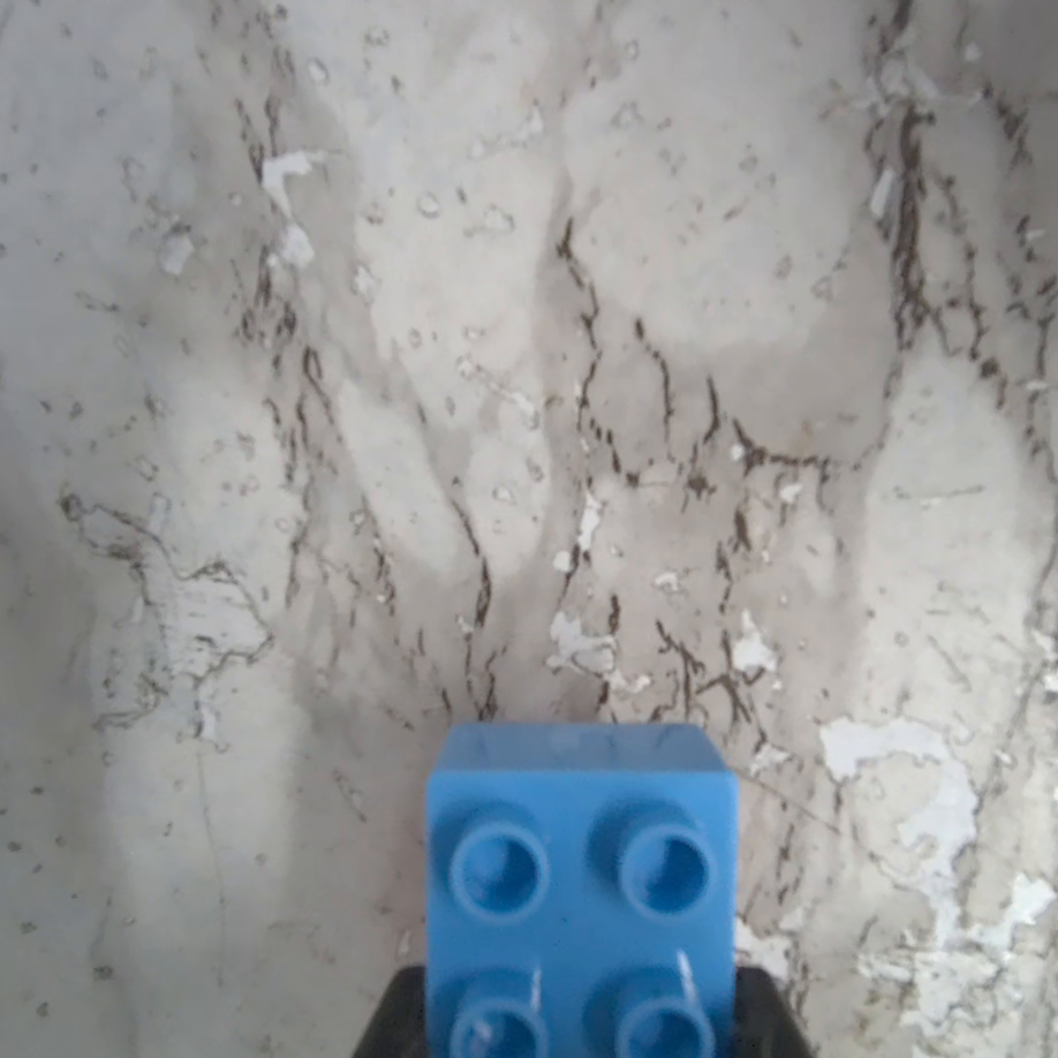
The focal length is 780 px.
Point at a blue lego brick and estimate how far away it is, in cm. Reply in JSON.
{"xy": [580, 906], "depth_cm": 7.9}
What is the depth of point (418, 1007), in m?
0.084
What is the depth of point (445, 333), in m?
0.116
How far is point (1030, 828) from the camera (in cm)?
11.5
